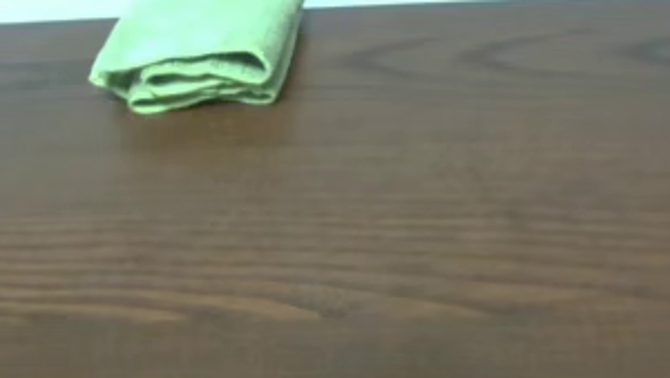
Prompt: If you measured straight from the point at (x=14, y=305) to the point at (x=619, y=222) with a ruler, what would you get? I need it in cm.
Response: approx 30.1 centimetres

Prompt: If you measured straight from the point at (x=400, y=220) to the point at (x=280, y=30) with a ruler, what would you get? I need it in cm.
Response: approx 18.4 centimetres

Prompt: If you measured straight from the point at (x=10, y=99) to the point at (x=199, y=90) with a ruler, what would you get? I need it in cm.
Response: approx 14.9 centimetres

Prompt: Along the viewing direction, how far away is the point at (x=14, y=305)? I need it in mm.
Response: About 349 millimetres.

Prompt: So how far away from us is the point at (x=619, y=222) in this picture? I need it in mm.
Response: I'd say 362 millimetres.

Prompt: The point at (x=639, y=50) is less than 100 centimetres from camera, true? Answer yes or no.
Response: Yes.

